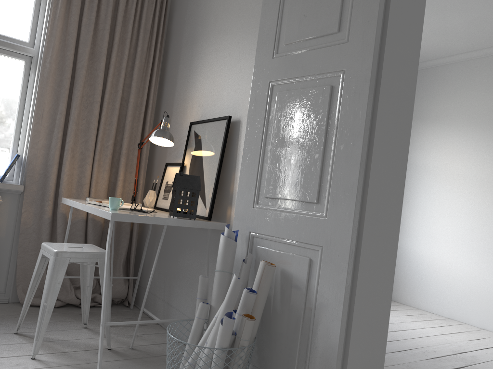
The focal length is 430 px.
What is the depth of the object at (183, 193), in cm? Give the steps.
Edges: (189, 174), (182, 217)
True size ≈ 23.7 cm
Size in pixels = √((189 − 182)² + (217 − 174)²) = 44 px
Distance = focal length × true size / size in pixels = 430 × 23.7 / 44 = 231.6 cm
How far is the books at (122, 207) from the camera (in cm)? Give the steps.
Edges: (85, 201), (154, 209)
True size ≈ 41.3 cm
Size in pixels = √((154 − 85)² + (209 − 201)²) = 69 px
Distance = focal length × true size / size in pixels = 430 × 41.3 / 69 = 257.4 cm
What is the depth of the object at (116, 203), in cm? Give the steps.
Edges: (108, 202), (123, 202)
True size ≈ 7.8 cm
Size in pixels = 123 − 108 = 15 px
Distance = focal length × true size / size in pixels = 430 × 7.8 / 15 = 223.6 cm
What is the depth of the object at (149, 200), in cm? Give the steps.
Edges: (152, 190), (148, 208)
True size ≈ 13.7 cm
Size in pixels = √((152 − 148)² + (208 − 190)²) = 18 px
Distance = focal length × true size / size in pixels = 430 × 13.7 / 18 = 327.3 cm
